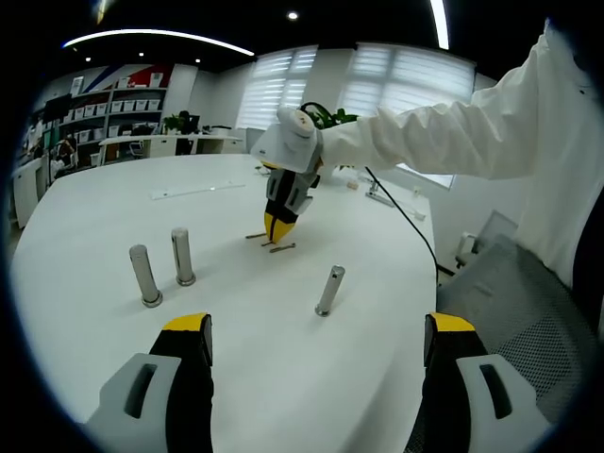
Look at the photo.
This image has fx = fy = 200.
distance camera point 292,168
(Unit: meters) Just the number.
0.231

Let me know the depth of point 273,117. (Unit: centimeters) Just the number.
302.5

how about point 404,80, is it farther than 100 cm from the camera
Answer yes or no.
yes

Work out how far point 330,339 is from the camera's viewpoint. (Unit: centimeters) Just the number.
18.6

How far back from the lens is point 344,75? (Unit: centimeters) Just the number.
219.0

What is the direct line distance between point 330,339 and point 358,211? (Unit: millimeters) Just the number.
481

